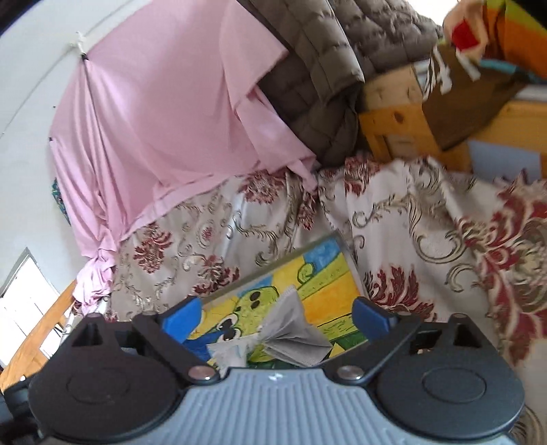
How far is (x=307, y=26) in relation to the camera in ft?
1.401

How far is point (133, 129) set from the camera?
2.834ft

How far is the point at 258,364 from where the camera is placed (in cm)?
30.2

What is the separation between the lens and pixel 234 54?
63.5cm

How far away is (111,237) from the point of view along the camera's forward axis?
89.9 centimetres

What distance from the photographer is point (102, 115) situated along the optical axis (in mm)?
839

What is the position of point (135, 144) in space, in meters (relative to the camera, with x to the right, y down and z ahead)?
(-0.582, -0.385, 0.876)

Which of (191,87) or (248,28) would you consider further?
(191,87)

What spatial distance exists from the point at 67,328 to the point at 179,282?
1.615 ft

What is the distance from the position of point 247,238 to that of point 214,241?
85 millimetres

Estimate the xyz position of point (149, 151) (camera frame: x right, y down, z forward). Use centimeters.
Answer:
(-52.2, -35.5, 90.3)

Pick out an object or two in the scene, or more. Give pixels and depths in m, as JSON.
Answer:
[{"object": "white mask", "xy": [229, 353], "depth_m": 0.307}, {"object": "cardboard box", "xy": [462, 103], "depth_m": 0.226}, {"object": "grey mask", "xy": [291, 332], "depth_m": 0.283}, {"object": "canvas", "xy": [328, 284], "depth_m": 0.384}]

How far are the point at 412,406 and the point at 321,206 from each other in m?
0.577

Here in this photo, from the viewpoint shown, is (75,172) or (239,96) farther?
(75,172)

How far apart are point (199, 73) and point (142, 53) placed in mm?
337

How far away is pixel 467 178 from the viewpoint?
0.277m

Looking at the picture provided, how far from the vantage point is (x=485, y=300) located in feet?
0.541
